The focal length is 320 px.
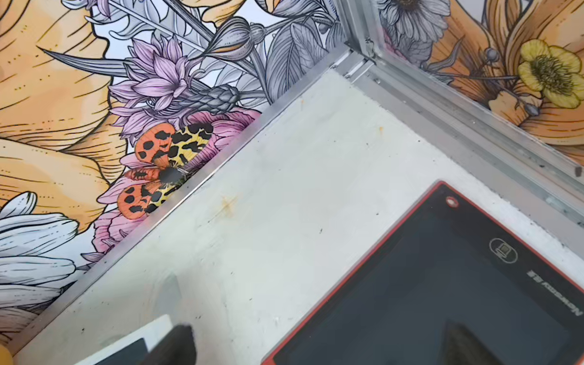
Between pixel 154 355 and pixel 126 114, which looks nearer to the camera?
pixel 154 355

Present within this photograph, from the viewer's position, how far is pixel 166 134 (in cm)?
40.9

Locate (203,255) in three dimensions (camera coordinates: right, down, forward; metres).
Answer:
(-0.093, 0.072, 0.365)

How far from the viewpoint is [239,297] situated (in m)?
0.325

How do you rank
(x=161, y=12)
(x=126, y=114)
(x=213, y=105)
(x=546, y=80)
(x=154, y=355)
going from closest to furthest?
1. (x=154, y=355)
2. (x=546, y=80)
3. (x=161, y=12)
4. (x=126, y=114)
5. (x=213, y=105)

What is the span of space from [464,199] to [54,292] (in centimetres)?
50.8

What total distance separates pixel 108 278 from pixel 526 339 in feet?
1.414

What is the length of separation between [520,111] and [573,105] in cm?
5.8

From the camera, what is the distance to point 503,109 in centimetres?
31.8

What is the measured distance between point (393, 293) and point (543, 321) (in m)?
0.109

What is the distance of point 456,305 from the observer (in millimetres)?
254

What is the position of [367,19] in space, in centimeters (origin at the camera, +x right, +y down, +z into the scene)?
(10.1, -20.2, 40.4)

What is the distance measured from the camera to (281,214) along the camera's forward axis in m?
0.349

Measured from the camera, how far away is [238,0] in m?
0.355

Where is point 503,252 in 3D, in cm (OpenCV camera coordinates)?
(17.3, 5.3, 25.2)

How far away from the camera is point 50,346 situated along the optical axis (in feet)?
1.334

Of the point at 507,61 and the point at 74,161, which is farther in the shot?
the point at 74,161

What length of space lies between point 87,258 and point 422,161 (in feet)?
1.430

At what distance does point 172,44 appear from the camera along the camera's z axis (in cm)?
34.8

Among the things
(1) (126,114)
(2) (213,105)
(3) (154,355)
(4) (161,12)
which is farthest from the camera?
(2) (213,105)

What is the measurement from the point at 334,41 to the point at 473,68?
0.208m

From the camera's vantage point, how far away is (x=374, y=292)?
0.282m

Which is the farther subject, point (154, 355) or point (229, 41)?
point (229, 41)
